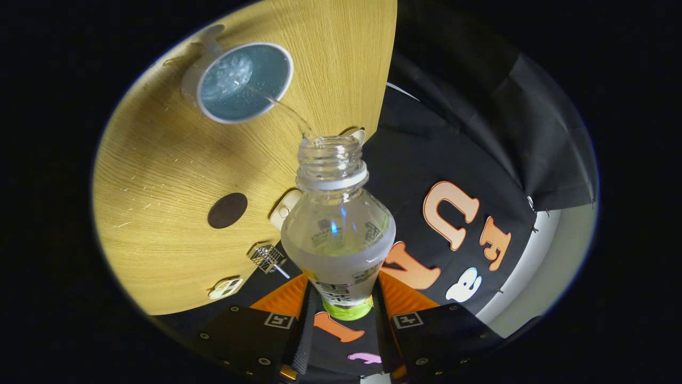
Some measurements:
Depth reading at the dark coaster located at (227, 210)? Round it. Reply in plain English.
It's 0.28 m away.
i need the depth for the cup located at (245, 82)
Round it. Reply in plain English.
0.12 m from the camera.
From the dark coaster located at (227, 210), how far is pixel (326, 98)? Round it. Reply in plain English.
About 0.32 m apart.
What's the camera depth reading for the bottle located at (338, 229)? Round it. Reply in plain English.
0.07 m or so.
